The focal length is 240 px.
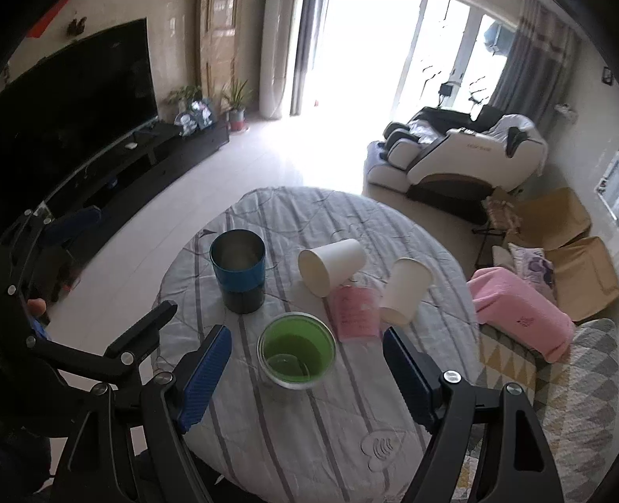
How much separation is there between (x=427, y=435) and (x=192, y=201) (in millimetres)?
1617

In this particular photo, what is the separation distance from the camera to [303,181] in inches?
66.52

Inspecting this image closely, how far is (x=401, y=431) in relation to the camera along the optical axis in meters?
0.244

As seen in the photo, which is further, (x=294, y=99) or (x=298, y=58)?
(x=294, y=99)

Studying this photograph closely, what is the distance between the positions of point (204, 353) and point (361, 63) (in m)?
3.170

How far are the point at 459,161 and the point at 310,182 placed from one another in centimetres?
106.5

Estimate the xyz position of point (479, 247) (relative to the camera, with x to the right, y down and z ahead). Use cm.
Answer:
(133.4, -5.5, 156.4)

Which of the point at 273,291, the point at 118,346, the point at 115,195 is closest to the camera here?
the point at 118,346

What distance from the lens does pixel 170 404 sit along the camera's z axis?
0.059m

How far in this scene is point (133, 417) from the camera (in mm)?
53

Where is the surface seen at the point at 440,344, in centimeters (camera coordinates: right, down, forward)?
(21.3, 14.8, 33.1)

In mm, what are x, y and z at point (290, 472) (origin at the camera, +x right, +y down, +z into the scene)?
(-22, 264, 200)

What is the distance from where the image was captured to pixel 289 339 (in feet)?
0.709

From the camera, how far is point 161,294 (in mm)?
326

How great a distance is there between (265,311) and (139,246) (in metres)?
1.241

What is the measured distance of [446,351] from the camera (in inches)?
12.79

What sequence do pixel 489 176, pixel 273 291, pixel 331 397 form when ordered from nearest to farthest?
pixel 331 397 < pixel 273 291 < pixel 489 176

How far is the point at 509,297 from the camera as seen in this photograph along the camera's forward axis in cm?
61.4

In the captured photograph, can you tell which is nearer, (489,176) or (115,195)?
(115,195)

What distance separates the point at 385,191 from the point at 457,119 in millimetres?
943

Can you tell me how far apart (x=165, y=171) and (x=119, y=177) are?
33.3 centimetres

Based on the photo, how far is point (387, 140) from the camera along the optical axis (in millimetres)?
1674

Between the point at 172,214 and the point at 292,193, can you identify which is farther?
the point at 172,214
